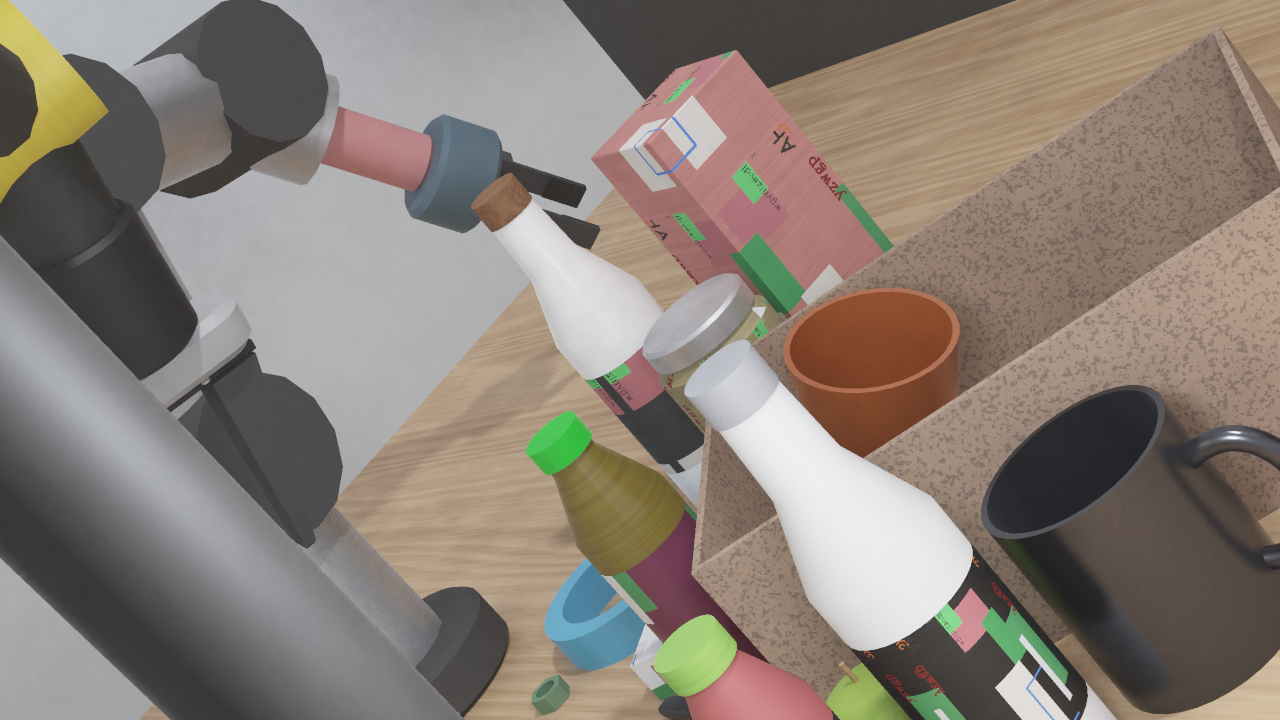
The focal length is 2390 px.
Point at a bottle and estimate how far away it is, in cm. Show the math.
Position in the image: (889, 563)
Edge pixels: (821, 615), (943, 512)
Apparent size = √((943 - 821)² + (615 - 512)²) = 160 px
Physical size ≈ 5.9 cm
Distance from the camera = focal length × physical size / apparent size = 2390 × 5.9 / 160 = 88.1 cm
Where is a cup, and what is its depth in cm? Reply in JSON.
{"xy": [874, 356], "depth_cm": 110.4}
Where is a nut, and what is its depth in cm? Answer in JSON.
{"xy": [550, 695], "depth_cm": 132.1}
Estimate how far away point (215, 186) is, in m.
1.596
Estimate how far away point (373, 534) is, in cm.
179.5
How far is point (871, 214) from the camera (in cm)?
160.8
